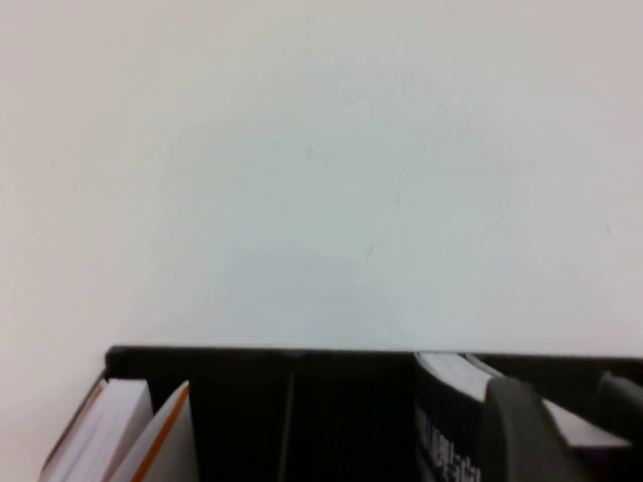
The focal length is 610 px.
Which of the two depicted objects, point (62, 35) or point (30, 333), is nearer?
point (62, 35)

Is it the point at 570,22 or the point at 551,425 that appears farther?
the point at 570,22

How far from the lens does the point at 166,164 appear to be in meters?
0.27

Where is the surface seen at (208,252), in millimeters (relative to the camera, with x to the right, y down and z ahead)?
(-52, -1, 284)

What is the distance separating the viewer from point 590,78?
0.840 feet

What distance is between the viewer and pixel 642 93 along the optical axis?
258 mm

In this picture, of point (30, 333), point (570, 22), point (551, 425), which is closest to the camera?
point (551, 425)

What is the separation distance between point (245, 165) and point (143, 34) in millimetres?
66

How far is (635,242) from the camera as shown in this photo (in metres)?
0.28

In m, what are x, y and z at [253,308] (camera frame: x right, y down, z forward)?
(-0.032, 0.027, 0.294)

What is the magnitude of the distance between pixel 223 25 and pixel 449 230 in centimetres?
13.2

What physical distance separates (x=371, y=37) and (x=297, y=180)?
6.7 cm

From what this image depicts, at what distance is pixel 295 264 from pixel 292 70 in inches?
3.43

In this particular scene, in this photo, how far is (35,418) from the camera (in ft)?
1.04

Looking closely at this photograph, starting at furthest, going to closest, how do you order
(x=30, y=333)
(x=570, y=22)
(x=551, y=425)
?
1. (x=30, y=333)
2. (x=570, y=22)
3. (x=551, y=425)

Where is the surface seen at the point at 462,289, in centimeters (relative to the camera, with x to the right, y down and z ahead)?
(6.8, 1.7, 29.0)

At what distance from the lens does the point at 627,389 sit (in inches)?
4.19

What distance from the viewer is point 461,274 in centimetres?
28.7

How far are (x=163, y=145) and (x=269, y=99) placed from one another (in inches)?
2.00

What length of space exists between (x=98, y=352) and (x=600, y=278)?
244 millimetres

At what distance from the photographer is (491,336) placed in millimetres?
299

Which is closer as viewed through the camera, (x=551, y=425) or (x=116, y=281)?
(x=551, y=425)

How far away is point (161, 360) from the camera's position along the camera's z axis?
0.892ft
